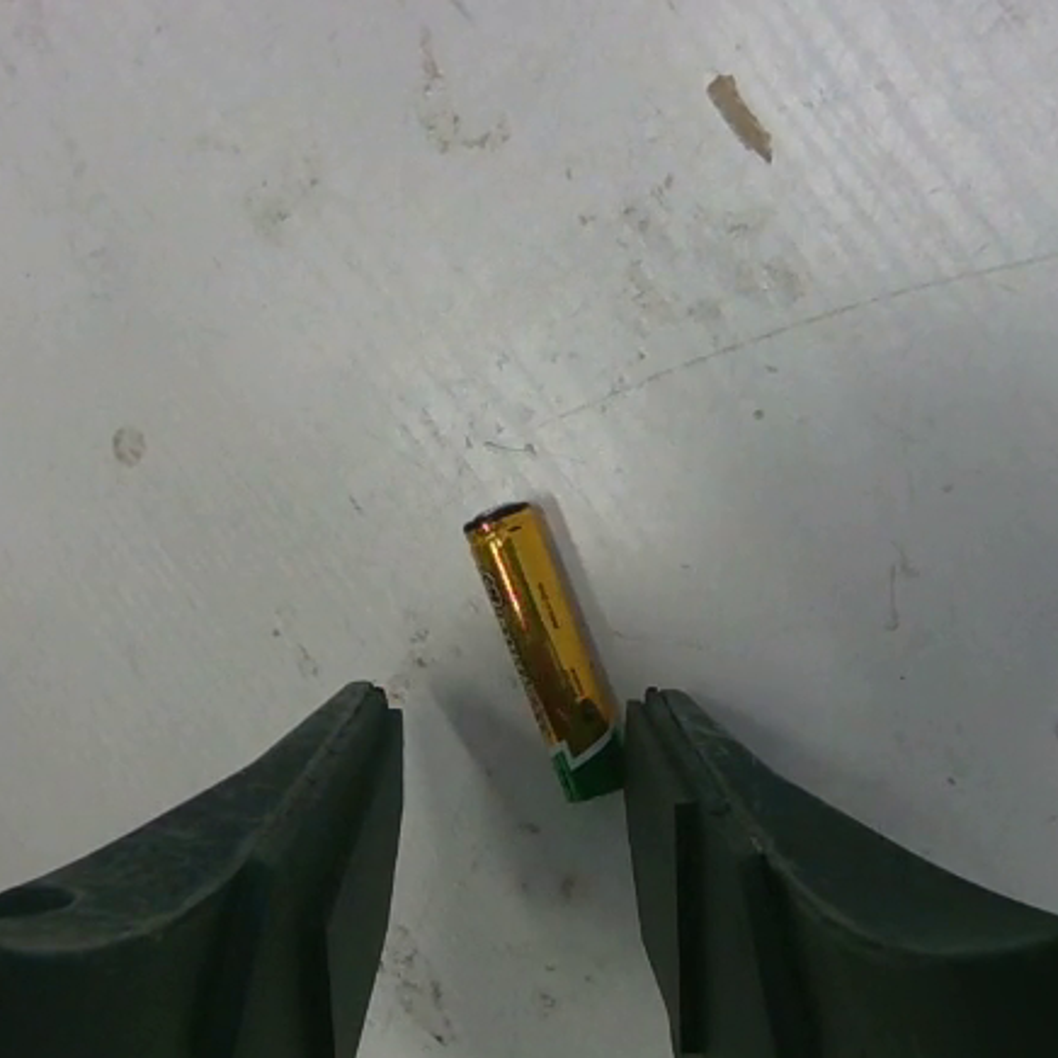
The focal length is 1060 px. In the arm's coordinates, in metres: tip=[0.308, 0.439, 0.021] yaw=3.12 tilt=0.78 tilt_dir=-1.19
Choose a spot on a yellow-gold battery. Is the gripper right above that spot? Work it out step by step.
Yellow-gold battery: pixel (508, 532)
Where the gripper would land: (524, 701)
Offset right in the image ~ -0.003 m
Offset up in the image ~ 0.025 m
Image right, in the arm's axes = (cos(yaw), sin(yaw)) = (cos(3.12), sin(3.12)) = (-1.000, 0.022)
Image up, in the arm's axes = (-sin(yaw), cos(yaw)) = (-0.022, -1.000)
Move = offset right * image right + offset up * image up = -0.003 * (-1.000, 0.022) + 0.025 * (-0.022, -1.000) = (0.002, -0.025) m
Goal = tip + move = (0.308, 0.439) + (0.002, -0.025) = (0.310, 0.414) m
Distance to move = sqrt(0.002**2 + (-0.025)**2) = 0.025 m
Lined up (within 0.02 m)? 0.025 >= 0.02, so no
